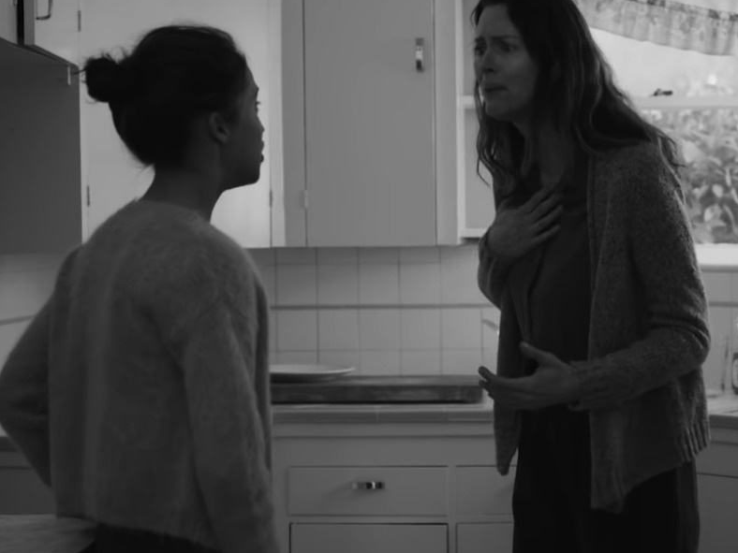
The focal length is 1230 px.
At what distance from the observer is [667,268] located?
1.58 metres

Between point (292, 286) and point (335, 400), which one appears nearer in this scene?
point (335, 400)

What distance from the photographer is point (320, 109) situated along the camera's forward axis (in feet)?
10.3

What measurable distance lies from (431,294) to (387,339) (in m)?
0.18

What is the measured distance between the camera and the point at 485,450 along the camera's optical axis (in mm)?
2732

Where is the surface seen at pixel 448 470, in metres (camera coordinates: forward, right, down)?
(2.74, 0.18, 0.43)

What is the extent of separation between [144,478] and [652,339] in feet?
2.28

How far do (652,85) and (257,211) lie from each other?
117cm

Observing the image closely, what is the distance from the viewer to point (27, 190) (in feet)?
7.57

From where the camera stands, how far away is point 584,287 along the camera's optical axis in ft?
5.51

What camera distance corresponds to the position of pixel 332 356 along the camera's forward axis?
11.4ft

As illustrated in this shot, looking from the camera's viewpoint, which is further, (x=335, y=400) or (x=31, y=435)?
(x=335, y=400)

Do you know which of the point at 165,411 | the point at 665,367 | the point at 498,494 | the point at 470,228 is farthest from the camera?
the point at 470,228

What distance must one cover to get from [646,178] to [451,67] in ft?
5.20

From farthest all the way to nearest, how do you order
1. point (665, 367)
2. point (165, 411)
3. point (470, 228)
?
1. point (470, 228)
2. point (665, 367)
3. point (165, 411)

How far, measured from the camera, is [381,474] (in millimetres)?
2758

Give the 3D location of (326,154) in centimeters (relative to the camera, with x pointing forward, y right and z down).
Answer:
(314, -11, -31)

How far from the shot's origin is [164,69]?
125 cm

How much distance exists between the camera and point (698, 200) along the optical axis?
3361 mm

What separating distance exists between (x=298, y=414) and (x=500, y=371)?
1.08 metres

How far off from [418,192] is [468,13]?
0.60m

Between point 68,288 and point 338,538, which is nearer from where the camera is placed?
point 68,288

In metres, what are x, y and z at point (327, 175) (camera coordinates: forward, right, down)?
(3.15, -0.10, -0.26)
